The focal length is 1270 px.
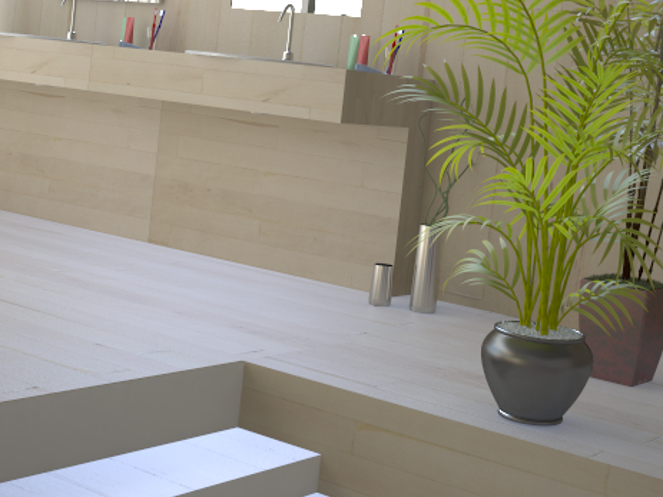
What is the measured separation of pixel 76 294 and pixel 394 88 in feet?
4.12

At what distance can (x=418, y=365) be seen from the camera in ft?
11.2

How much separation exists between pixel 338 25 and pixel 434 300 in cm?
117

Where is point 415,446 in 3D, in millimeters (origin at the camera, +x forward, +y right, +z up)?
(2966, 195, -451)

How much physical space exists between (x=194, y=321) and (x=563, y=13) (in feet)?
5.00

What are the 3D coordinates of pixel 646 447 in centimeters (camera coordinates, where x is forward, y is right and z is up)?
(283, 70, -44)

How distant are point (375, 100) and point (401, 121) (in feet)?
0.58

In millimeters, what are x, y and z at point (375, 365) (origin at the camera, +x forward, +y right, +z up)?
(3371, 118, -305)

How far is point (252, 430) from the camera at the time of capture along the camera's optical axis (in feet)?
10.7

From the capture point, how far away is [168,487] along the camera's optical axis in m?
2.79

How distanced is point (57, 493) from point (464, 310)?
1993mm

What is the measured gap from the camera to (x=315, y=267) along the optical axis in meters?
4.68

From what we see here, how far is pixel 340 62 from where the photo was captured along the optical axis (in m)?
4.74

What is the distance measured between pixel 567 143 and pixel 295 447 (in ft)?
3.26

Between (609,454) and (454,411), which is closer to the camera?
(609,454)

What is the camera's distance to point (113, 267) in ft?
14.8

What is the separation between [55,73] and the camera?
193 inches

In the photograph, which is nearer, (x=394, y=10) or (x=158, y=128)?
(x=394, y=10)

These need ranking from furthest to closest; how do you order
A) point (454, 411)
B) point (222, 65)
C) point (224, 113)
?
point (224, 113) > point (222, 65) > point (454, 411)

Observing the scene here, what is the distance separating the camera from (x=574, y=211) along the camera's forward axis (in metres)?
3.01

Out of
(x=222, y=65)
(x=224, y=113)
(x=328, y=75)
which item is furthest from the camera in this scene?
(x=224, y=113)

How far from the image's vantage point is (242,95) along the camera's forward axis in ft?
14.2

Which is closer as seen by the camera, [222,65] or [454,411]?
[454,411]
